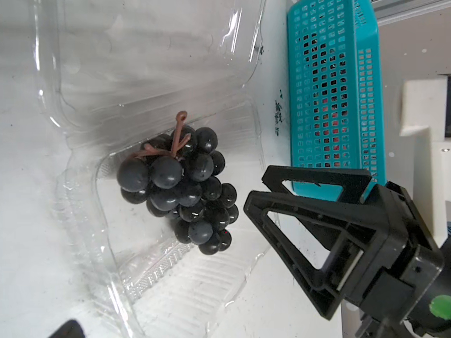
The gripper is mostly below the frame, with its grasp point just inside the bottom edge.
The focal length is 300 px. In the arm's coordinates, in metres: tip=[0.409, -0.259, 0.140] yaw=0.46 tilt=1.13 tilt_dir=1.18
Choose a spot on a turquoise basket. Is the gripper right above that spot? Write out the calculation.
Turquoise basket: at (333, 29)
Going straight down, the gripper lands at: (33, 285)
Error right in the image: about 0.309 m
Error up in the image: about 0.270 m
Image right, in the arm's axes = (cos(yaw), sin(yaw)) = (cos(0.46), sin(0.46)) = (0.896, 0.444)
Image up, in the arm's axes = (-sin(yaw), cos(yaw)) = (-0.444, 0.896)
Move = error right * image right + error up * image up = 0.309 * (0.896, 0.444) + 0.270 * (-0.444, 0.896) = (0.157, 0.379) m
Target = tip + move = (0.409, -0.259) + (0.157, 0.379) = (0.566, 0.120) m
Length of the move = sqrt(0.157^2 + 0.379^2) = 0.410 m
Lined up (within 0.02 m)? 0.410 >= 0.02, so no
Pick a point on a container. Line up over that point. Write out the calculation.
Container: at (148, 38)
Going straight down, the gripper lands at: (33, 285)
Error right in the image: about 0.063 m
Error up in the image: about 0.162 m
Image right, in the arm's axes = (cos(yaw), sin(yaw)) = (cos(0.46), sin(0.46)) = (0.896, 0.444)
Image up, in the arm's axes = (-sin(yaw), cos(yaw)) = (-0.444, 0.896)
Move = error right * image right + error up * image up = 0.063 * (0.896, 0.444) + 0.162 * (-0.444, 0.896) = (-0.015, 0.173) m
Target = tip + move = (0.409, -0.259) + (-0.015, 0.173) = (0.394, -0.086) m
Length of the move = sqrt((-0.015)^2 + 0.173^2) = 0.174 m
Lined up before the move (within 0.02 m)? 0.174 >= 0.02, so no
